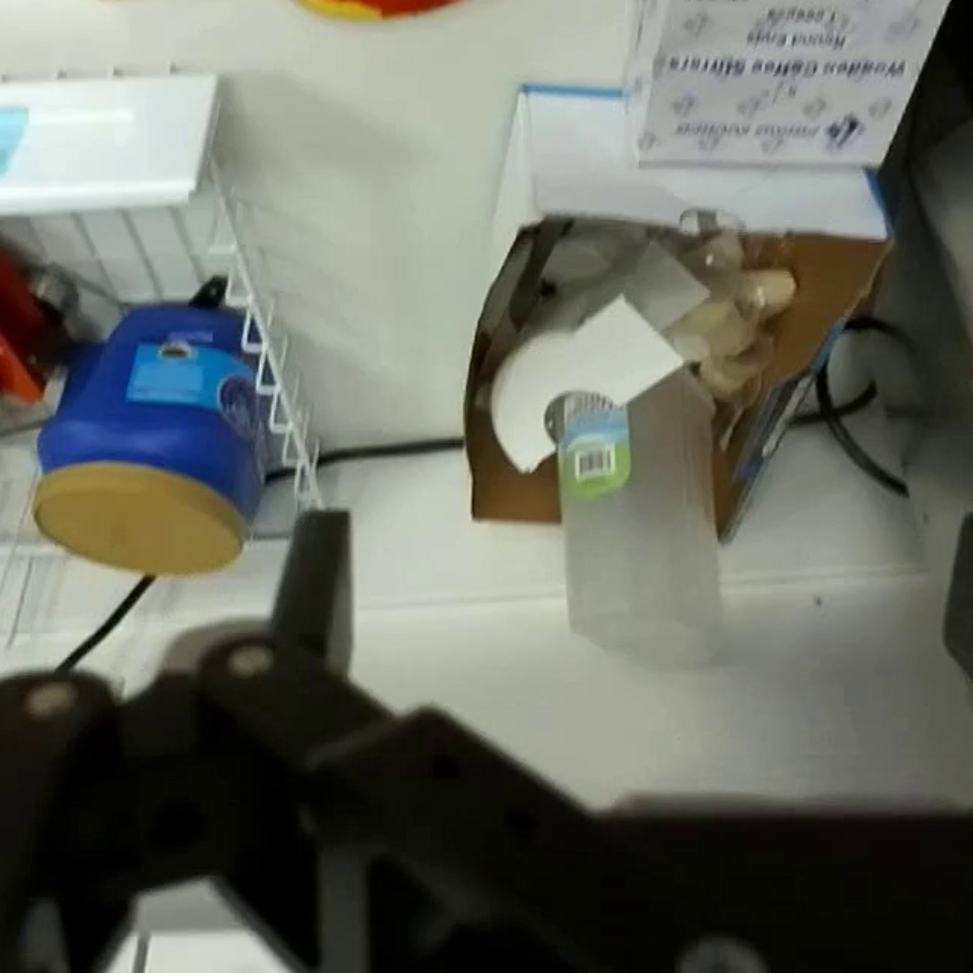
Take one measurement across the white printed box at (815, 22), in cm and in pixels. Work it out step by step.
Actual size ≈ 15.6 cm
Edges: (639, 22), (938, 22)
Size in the image = 938 - 639 = 299 px
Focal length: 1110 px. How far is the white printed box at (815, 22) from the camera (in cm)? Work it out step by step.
Depth = focal length · actual size / size in the image = 1110 · 15.6 / 299 = 57.9 cm
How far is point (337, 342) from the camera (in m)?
0.868
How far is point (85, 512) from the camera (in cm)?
79.1
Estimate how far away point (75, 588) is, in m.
0.985
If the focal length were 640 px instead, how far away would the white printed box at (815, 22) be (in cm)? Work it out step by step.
Depth = focal length · actual size / size in the image = 640 · 15.6 / 299 = 33.4 cm
